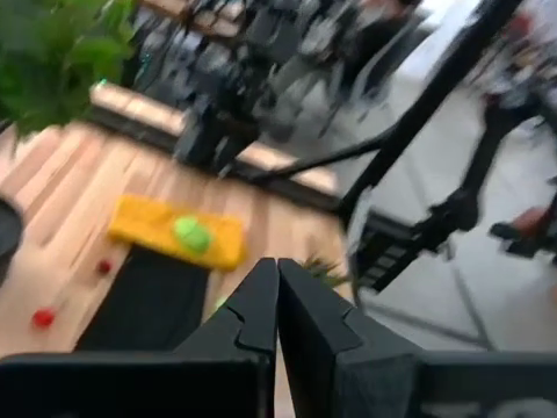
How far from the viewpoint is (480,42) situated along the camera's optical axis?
0.605m

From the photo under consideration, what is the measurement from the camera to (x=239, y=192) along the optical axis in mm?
846

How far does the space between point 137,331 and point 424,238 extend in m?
0.771

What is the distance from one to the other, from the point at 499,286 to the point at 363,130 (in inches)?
66.14

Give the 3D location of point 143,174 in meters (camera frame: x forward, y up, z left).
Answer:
(0.746, 0.070, 0.276)

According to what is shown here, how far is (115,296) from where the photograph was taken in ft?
1.726

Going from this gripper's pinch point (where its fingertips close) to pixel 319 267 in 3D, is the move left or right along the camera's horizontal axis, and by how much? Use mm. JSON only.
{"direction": "right", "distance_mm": 65}

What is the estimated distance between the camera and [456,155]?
4098mm

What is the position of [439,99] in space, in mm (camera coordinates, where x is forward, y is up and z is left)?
(689, 194, -283)

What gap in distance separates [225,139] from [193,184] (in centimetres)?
11.8

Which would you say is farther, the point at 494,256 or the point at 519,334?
the point at 494,256

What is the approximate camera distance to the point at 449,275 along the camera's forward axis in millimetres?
2594

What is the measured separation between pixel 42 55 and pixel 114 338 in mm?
360

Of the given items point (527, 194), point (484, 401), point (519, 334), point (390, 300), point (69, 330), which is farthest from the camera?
point (527, 194)

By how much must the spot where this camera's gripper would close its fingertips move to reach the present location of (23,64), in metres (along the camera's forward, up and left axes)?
(0.161, 0.131, 0.196)

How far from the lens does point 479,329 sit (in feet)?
7.572

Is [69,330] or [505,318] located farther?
[505,318]

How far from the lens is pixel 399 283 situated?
89.64 inches

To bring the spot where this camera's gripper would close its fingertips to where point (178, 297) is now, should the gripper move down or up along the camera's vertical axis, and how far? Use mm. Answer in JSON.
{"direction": "down", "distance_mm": 116}

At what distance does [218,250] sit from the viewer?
0.674 metres

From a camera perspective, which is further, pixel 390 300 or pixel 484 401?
pixel 390 300

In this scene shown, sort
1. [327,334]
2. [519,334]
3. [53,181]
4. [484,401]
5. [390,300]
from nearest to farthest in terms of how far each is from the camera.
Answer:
1. [484,401]
2. [327,334]
3. [53,181]
4. [390,300]
5. [519,334]

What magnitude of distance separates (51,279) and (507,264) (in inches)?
132.79

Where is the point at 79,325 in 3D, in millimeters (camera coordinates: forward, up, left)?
(479, -156, 266)

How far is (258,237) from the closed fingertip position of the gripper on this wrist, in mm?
659

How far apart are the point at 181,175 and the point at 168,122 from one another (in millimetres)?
182

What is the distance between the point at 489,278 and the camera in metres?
2.800
